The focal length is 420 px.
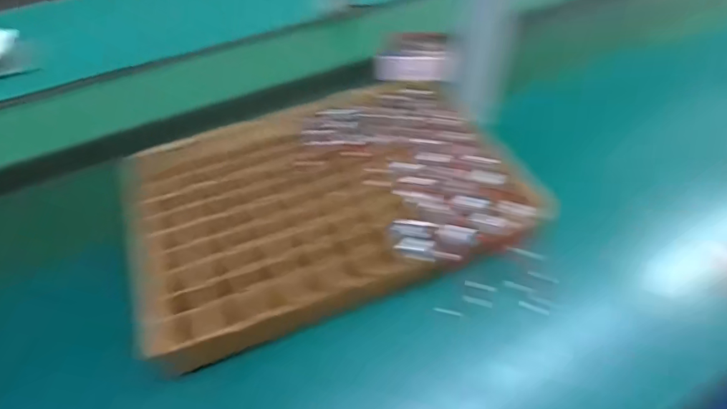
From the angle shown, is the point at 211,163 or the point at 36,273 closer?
the point at 211,163

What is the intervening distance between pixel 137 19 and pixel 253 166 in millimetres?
859

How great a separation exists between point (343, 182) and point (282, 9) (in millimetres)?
1226

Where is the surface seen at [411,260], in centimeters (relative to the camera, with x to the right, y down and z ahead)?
(4.9, 5.7, 42.8)

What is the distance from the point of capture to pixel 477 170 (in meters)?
0.500

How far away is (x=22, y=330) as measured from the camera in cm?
85.8

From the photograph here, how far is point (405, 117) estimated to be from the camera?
0.569 meters

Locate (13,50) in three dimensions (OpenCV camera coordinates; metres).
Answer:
(-0.676, -0.298, 0.818)

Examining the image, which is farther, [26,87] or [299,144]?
[26,87]

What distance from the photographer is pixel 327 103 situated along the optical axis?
613 mm

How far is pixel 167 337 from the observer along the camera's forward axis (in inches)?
14.45

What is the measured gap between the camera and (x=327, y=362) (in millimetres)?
419

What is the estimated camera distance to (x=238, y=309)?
395 mm

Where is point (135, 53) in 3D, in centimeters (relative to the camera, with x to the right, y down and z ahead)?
(-60.5, -40.2, 112.3)

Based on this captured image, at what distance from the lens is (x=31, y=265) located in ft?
2.685

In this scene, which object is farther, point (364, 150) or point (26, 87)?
point (26, 87)

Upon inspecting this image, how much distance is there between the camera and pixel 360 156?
520 millimetres

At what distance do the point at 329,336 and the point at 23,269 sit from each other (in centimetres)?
73.5

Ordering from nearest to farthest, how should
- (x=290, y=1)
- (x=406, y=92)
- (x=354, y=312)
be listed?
(x=354, y=312), (x=406, y=92), (x=290, y=1)

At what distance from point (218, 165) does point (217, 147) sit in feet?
0.120

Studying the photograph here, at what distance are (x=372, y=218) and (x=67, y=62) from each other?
0.881 metres

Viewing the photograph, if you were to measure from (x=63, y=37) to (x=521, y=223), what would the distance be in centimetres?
101.7

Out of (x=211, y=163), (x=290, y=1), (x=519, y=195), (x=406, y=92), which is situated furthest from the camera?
(x=290, y=1)
